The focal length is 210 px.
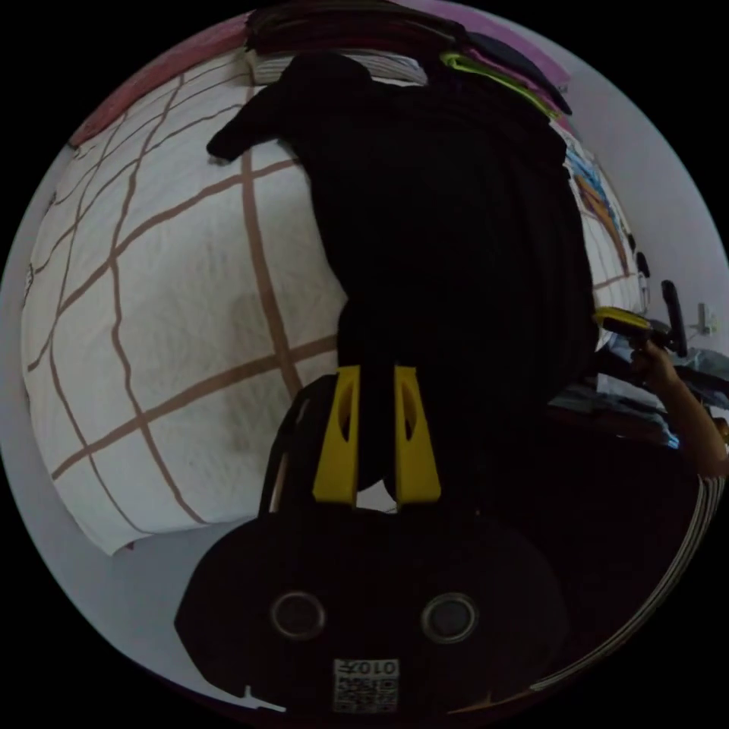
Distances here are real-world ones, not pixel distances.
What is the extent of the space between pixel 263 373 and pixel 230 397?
1.46 inches

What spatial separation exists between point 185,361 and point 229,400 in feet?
0.18

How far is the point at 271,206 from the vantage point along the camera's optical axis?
0.15m

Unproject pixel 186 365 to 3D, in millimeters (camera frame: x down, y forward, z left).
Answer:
(-5, 148, 159)

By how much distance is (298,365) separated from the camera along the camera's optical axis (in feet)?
0.56

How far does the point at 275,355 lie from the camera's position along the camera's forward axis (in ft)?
0.55

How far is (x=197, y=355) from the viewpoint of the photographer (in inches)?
5.89

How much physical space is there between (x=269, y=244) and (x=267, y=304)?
5.6 cm

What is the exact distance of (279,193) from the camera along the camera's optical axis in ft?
0.49

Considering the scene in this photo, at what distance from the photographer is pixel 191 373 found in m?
0.15

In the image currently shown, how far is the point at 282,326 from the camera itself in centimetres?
16.6

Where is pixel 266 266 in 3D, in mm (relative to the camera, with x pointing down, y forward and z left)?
(-90, 157, 86)

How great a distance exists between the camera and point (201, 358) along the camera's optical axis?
0.494 ft

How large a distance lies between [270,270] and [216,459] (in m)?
0.18

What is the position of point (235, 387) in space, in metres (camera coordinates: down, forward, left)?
(0.013, 0.158, 0.110)

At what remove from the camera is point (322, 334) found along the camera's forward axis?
17.5cm

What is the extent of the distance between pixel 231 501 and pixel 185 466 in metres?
0.06

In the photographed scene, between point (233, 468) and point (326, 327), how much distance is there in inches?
6.25
